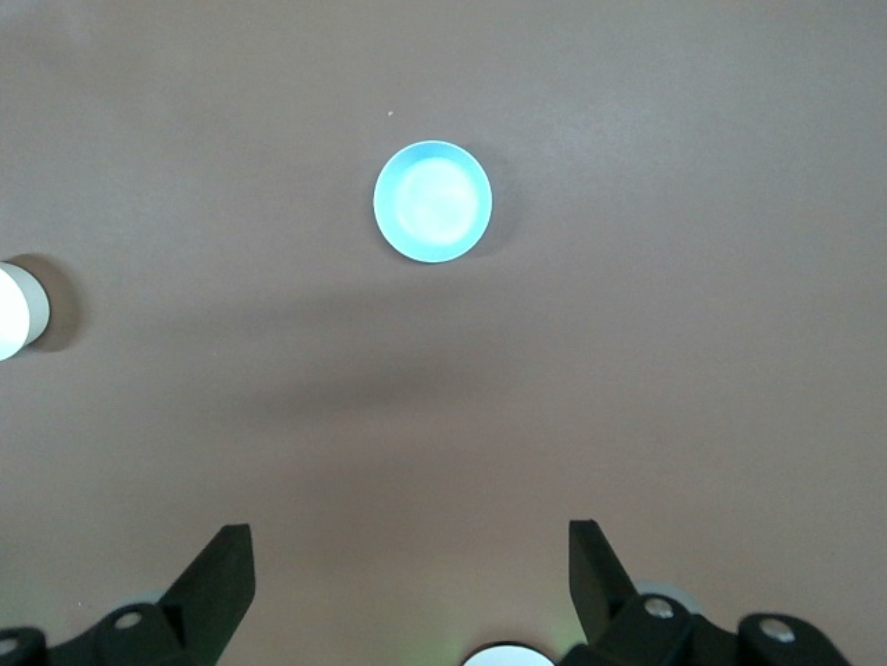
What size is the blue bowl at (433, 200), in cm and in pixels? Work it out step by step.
Real span ~ 12.2 cm
Edge pixels: (433, 140), (433, 261)
Apparent span = 261 - 140 = 121 px
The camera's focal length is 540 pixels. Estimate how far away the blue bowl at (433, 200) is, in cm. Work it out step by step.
Distance from the camera = focal length * real span / apparent span = 540 * 12.2 / 121 = 54.4 cm
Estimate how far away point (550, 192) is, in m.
0.57
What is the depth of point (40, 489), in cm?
68.8
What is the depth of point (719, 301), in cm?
57.8
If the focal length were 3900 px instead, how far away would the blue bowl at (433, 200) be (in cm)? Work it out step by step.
Distance from the camera = focal length * real span / apparent span = 3900 * 12.2 / 121 = 393.2 cm
